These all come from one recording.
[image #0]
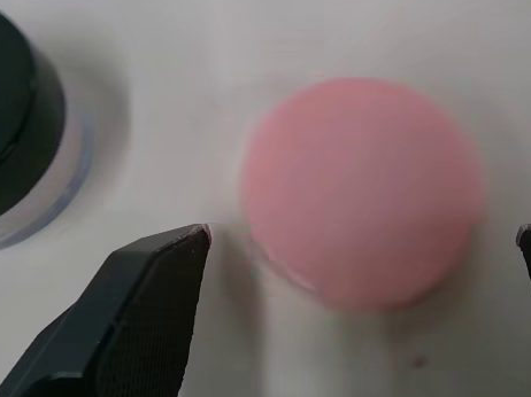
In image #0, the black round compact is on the left.
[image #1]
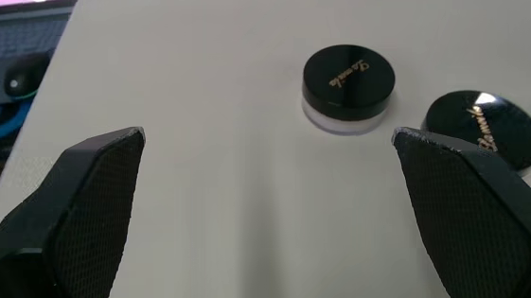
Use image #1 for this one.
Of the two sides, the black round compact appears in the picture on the right.
